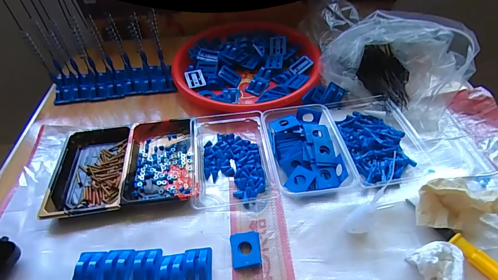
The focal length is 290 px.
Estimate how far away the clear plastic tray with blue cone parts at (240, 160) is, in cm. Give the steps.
Edges: (234, 114), (234, 205)
Real span ~ 14.3 cm
Span in pixels = 205 - 114 = 91 px
Distance from the camera = focal length * real span / span in pixels = 290 * 14.3 / 91 = 45.6 cm
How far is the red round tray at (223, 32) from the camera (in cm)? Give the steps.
Edges: (171, 73), (321, 64)
Real span ~ 31.0 cm
Span in pixels = sqrt((321 - 171)**2 + (73 - 64)**2) = 150 px
Distance from the camera = focal length * real span / span in pixels = 290 * 31.0 / 150 = 59.9 cm
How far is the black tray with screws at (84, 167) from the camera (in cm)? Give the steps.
Edges: (84, 130), (84, 214)
Real span ~ 12.9 cm
Span in pixels = 214 - 130 = 84 px
Distance from the camera = focal length * real span / span in pixels = 290 * 12.9 / 84 = 44.5 cm
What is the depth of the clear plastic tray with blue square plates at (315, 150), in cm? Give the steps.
Edges: (295, 106), (321, 194)
Real span ~ 14.1 cm
Span in pixels = sqrt((321 - 295)**2 + (194 - 106)**2) = 92 px
Distance from the camera = focal length * real span / span in pixels = 290 * 14.1 / 92 = 44.4 cm
